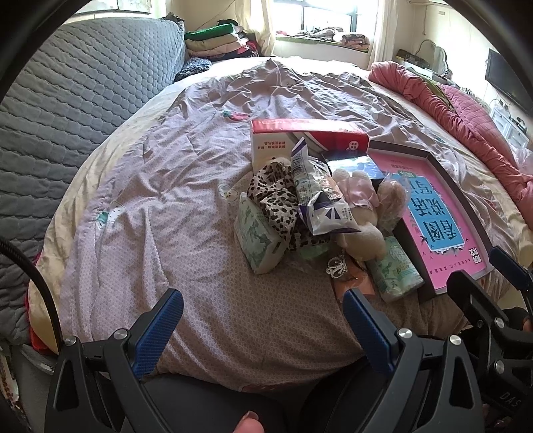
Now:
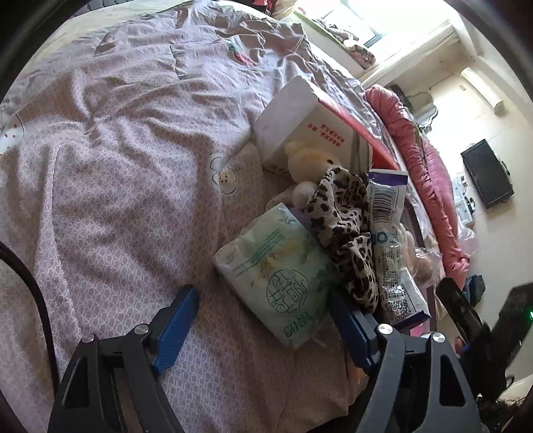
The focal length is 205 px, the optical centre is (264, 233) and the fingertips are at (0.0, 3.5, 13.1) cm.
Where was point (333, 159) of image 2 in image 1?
[278, 156]
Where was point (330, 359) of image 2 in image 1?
[315, 283]
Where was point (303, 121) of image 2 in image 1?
[254, 147]
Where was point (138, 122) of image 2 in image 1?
[182, 186]
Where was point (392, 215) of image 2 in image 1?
[303, 167]
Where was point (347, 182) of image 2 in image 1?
[271, 168]
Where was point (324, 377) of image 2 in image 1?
[311, 296]
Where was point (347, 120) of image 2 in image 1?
[278, 130]
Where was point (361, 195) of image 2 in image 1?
[285, 169]
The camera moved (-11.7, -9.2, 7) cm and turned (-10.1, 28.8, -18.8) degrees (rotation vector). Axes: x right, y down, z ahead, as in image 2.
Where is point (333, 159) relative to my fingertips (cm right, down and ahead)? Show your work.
Match in image 1: (278, 156)
Lens distortion: small
Without the rotation = (278, 156) rotated by (10.1, -28.8, 18.8) degrees = (204, 96)
Disparity in x = 204 - 333 = -129 px
Pixels from centre = 204 - 264 = -60 px
Depth = (focal length * move right - pixels from centre * move ahead) / disparity = (205 * (-11.7) - (-60) * 7) / (-129) = (-2398.5 - (-420)) / (-129) = -1978.5 / (-129) = 15.3 cm
Right of the camera ~ 5.6 cm
Down from the camera ~ -6.1 cm
Offset = (right, down, depth) - fingertips = (5.6, -6.1, 15.3) - (0.0, 3.5, 13.1) = (5.6, -9.6, 2.2) cm
Would the fingertips close on that exact spot? no
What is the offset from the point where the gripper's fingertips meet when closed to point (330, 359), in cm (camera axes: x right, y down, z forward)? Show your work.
Match in image 1: (315, 283)
Lens distortion: too large to triangulate
Estimated depth ~ 13.5 cm
Right of the camera ~ 5.3 cm
Down from the camera ~ 10.1 cm
Offset = (right, down, depth) - fingertips = (5.3, 10.1, 13.5) - (0.0, 3.5, 13.1) = (5.3, 6.6, 0.4) cm
Would the fingertips close on that exact spot? no
